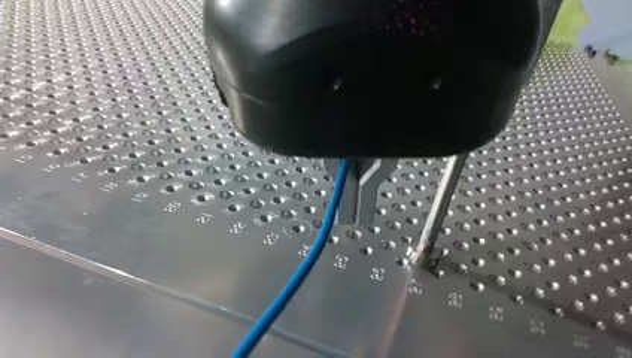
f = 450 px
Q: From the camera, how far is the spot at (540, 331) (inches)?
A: Roughly 8.6 inches
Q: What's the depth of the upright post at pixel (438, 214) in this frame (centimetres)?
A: Roughly 23.0 centimetres
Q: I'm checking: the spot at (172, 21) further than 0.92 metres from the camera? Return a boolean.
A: False
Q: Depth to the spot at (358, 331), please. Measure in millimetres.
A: Roughly 202 millimetres
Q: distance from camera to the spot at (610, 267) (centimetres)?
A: Roughly 26.6 centimetres
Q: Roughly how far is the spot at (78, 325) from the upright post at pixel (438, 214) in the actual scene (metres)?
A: Roughly 0.170 metres
